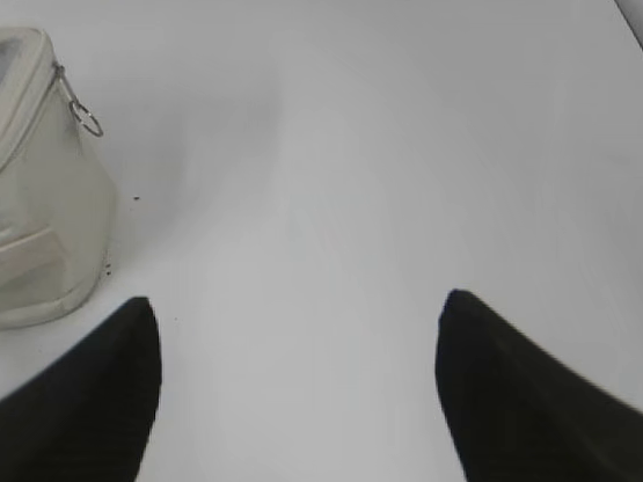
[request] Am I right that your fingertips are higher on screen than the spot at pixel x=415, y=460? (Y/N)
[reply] Y.
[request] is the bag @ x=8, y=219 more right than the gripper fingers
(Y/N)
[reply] N.
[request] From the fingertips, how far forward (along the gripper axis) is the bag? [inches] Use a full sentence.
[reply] Depth-wise, along the approach, the bag lies in front of the fingers by 7.6 inches.
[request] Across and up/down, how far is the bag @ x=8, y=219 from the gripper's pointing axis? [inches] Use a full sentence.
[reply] In the gripper's own frame, pointing the fingers straight at the bag @ x=8, y=219 calls for a shift of 6.2 inches to the left and 2.2 inches down.
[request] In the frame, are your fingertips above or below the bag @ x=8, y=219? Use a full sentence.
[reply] In the frame, the fingertips are below the bag @ x=8, y=219.
